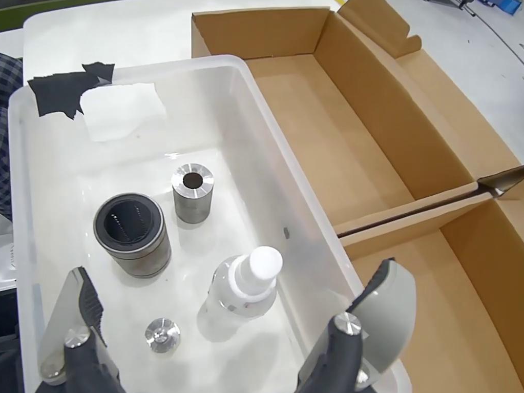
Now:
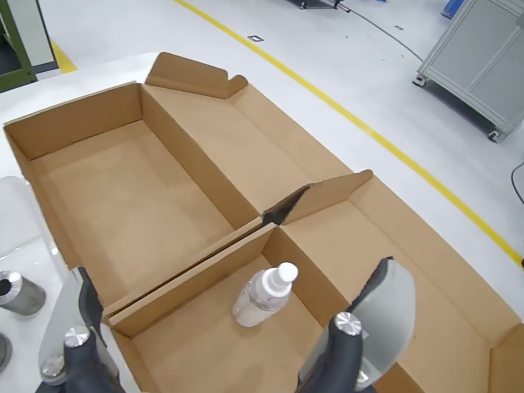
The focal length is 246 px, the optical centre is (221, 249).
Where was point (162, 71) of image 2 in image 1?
[357, 6]
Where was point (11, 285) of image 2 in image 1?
[202, 180]
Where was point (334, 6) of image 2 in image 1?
[459, 6]
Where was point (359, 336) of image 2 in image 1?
on the gripper
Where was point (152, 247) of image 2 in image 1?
[324, 188]
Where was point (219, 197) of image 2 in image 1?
[405, 153]
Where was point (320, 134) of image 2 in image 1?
hidden
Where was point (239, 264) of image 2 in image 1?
[423, 231]
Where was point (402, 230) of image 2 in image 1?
out of view
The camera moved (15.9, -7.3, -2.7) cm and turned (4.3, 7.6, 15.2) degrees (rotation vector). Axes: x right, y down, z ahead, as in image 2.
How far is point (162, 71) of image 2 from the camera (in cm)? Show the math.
Same point in image 1: (357, 6)
Lens distortion: too large to triangulate
Depth by eye ≈ 40.0 cm
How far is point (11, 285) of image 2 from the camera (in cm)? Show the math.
Same point in image 1: (202, 180)
Lens distortion: too large to triangulate
Depth by eye ≈ 25.2 cm
